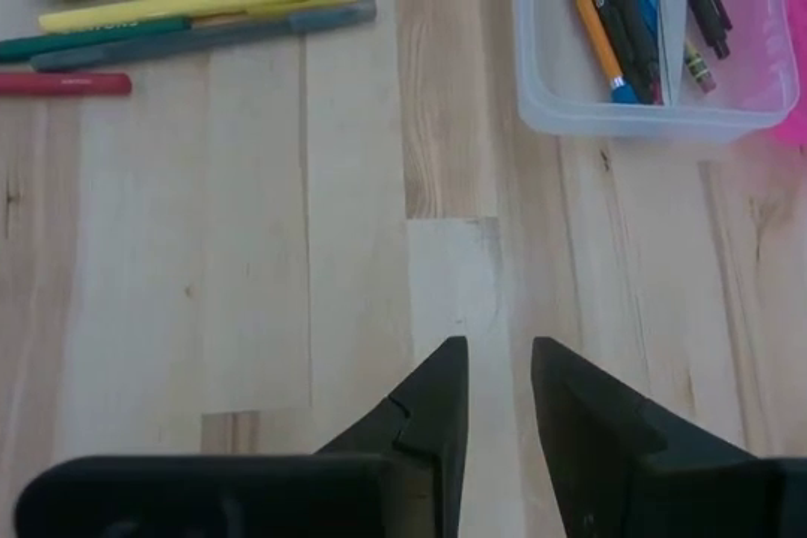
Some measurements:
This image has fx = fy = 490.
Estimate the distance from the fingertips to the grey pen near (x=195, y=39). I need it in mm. 211
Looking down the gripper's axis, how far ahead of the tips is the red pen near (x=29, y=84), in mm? 124
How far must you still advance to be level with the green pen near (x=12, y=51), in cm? 13.1
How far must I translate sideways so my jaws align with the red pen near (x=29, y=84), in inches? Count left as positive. 7.6
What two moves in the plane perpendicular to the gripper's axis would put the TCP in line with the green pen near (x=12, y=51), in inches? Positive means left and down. (7.9, -2.9)
